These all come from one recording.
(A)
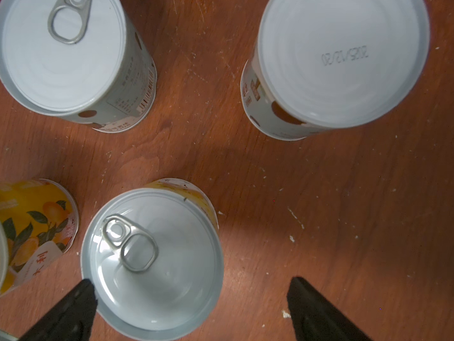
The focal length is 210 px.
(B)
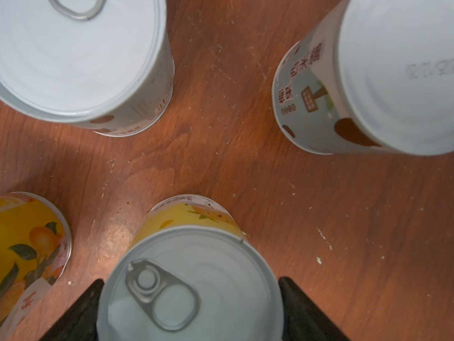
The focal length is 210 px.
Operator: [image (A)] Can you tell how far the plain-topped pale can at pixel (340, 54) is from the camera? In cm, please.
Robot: Depth: 11.1 centimetres.
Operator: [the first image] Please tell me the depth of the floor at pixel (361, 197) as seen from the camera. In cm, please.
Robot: Roughly 17.8 centimetres.
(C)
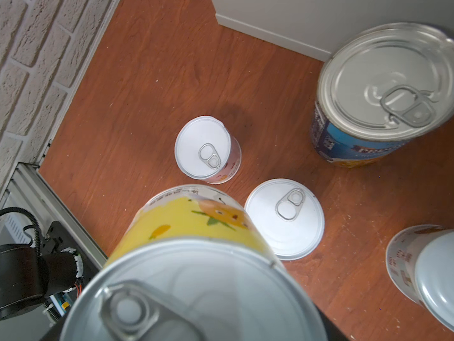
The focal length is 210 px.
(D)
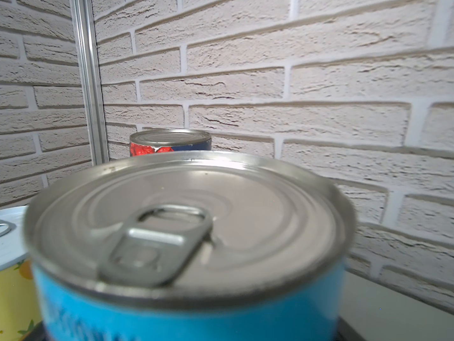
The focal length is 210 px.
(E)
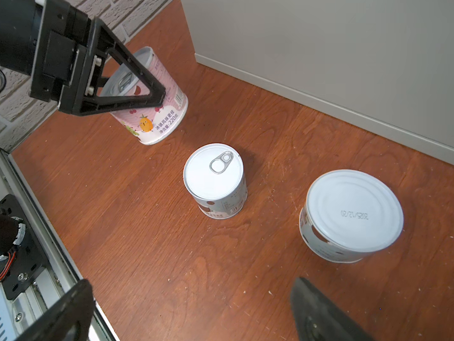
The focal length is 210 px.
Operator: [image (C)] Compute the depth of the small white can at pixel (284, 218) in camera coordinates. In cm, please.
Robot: That's 23.0 centimetres.
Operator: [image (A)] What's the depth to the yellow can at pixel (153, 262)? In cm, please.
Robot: About 10.7 centimetres from the camera.
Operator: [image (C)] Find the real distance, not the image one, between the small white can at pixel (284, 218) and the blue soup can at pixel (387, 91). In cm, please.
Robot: They're about 12.7 centimetres apart.
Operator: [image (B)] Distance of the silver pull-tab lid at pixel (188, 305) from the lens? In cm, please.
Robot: Roughly 8.4 centimetres from the viewpoint.
